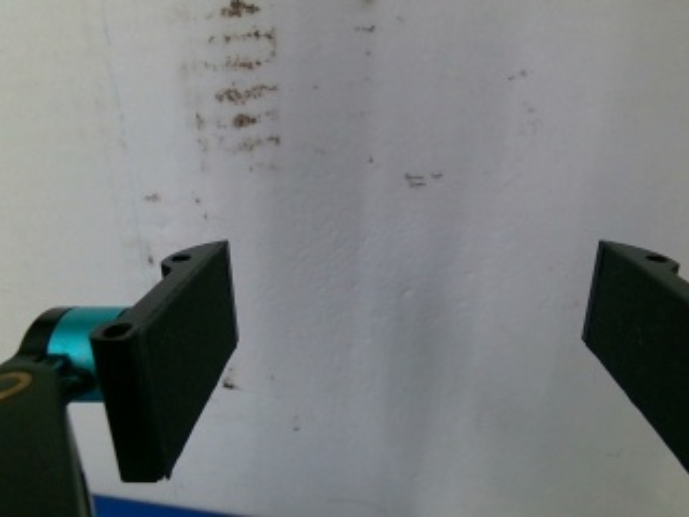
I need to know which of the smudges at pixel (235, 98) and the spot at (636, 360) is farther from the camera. The smudges at pixel (235, 98) is farther.
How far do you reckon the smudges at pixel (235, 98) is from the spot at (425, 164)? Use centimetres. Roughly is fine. Estimated: 9 centimetres.
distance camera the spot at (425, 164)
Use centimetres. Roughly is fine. 20 centimetres or so.
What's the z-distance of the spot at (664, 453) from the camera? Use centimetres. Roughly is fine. The spot at (664, 453) sits about 22 centimetres away.
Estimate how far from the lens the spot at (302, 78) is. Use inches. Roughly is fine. Around 8 inches.
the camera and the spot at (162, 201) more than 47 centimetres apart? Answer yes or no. No
